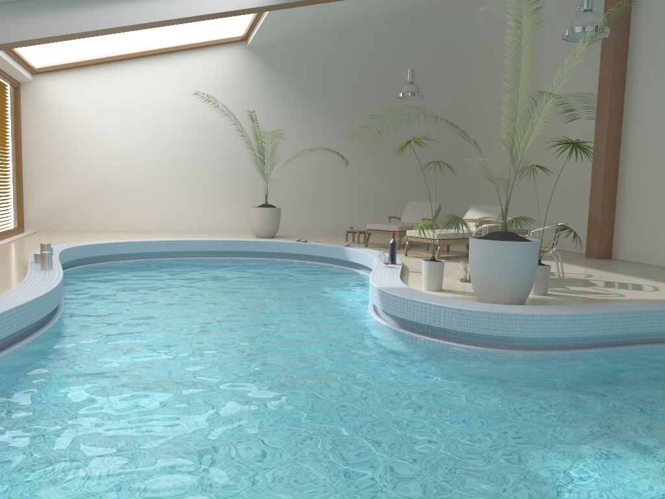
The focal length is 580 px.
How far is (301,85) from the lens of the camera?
43.1 feet

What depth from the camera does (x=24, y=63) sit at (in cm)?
1060

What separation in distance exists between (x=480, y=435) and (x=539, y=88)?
10352 mm

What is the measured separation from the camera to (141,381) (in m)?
3.90

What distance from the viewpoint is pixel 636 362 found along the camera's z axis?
468cm

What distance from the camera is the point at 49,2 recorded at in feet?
23.5

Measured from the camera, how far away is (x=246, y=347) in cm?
478

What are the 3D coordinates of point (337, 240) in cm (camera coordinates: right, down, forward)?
(10, -18, 1206)

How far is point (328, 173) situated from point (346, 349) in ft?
29.9

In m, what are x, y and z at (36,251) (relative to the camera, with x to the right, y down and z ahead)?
(-4.19, 0.02, 8.13)

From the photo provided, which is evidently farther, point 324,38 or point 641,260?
point 324,38

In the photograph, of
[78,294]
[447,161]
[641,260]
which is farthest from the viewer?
[447,161]

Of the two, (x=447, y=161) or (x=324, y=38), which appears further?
(x=447, y=161)

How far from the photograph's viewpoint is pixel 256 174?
13.1 metres

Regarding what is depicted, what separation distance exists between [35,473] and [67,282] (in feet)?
17.8

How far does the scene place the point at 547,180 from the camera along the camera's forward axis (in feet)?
38.4

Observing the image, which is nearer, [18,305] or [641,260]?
[18,305]

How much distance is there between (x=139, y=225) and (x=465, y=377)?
9.88m

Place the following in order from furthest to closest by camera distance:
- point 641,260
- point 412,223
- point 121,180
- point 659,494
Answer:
point 121,180 > point 412,223 > point 641,260 > point 659,494

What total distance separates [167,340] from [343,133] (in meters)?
9.46

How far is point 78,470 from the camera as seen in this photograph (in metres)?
2.67

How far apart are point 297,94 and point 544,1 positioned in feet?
18.1

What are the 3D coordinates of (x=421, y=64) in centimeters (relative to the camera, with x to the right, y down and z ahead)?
(216, -446, 1392)
